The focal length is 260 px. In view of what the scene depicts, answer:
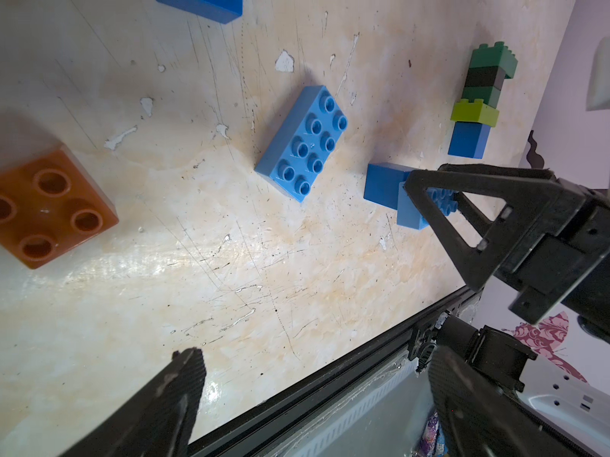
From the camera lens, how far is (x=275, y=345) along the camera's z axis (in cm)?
22.7

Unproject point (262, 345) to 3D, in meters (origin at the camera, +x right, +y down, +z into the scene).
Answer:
(-0.035, 0.090, 0.217)

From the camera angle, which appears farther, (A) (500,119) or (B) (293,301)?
(A) (500,119)

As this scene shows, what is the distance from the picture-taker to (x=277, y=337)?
22.5cm

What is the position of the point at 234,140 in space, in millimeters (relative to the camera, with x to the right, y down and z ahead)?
(-40, -48, 148)

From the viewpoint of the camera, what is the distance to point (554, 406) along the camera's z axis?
1.066 ft

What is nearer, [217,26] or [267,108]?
[217,26]

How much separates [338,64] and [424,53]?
115 millimetres

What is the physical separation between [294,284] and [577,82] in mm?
770

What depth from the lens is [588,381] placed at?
0.57 metres

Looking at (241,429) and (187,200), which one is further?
(241,429)

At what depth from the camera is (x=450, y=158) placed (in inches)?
13.18

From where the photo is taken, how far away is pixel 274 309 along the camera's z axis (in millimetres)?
212

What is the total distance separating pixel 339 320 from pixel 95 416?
0.670 ft

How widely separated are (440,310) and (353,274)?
1.039 ft

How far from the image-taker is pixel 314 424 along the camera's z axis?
305 mm

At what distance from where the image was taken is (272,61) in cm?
14.7

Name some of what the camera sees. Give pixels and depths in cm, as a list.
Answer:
- brown square brick [36, 205]: 9.2 cm
- loose light blue oblong brick [303, 143]: 14.9 cm
